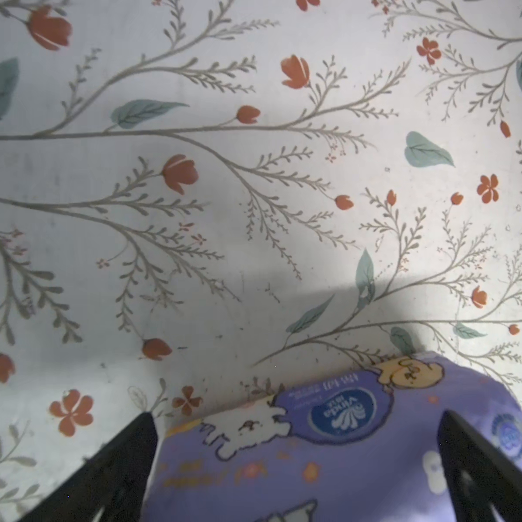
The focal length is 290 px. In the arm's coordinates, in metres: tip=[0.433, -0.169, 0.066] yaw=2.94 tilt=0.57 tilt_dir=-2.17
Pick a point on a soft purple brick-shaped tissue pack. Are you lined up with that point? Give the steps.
Soft purple brick-shaped tissue pack: at (330, 451)
Where the gripper would land: (278, 390)
Error right in the picture: about 0.011 m
Error up in the picture: about -0.009 m
Picture right, in the arm's axes = (cos(yaw), sin(yaw)) = (cos(2.94), sin(2.94)) = (-0.980, 0.200)
Picture up, in the arm's axes = (-sin(yaw), cos(yaw)) = (-0.200, -0.980)
Move = error right * picture right + error up * picture up = 0.011 * (-0.980, 0.200) + (-0.009) * (-0.200, -0.980) = (-0.009, 0.011) m
New position = tip + move = (0.433, -0.169) + (-0.009, 0.011) = (0.424, -0.158) m
Distance to move = sqrt((-0.009)^2 + 0.011^2) = 0.014 m
Lined up (within 0.02 m)? 0.014 < 0.02, so yes
